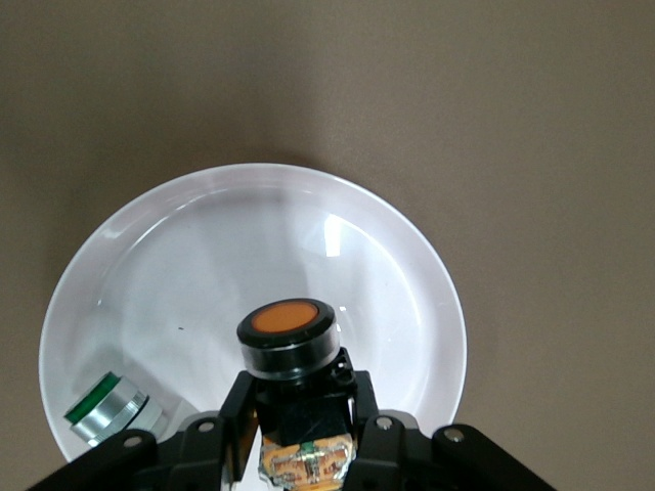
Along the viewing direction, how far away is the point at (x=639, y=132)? Roughly 7.6 inches from the viewpoint.
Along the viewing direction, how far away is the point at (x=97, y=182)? Roughly 6.6 inches from the viewpoint.
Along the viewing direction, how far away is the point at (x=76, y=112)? Roughly 6.3 inches from the viewpoint.
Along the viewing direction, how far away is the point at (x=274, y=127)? Roughly 6.8 inches from the viewpoint.
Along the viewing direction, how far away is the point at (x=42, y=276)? Roughly 6.7 inches from the viewpoint.
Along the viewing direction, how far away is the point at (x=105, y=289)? Roughly 6.6 inches from the viewpoint.
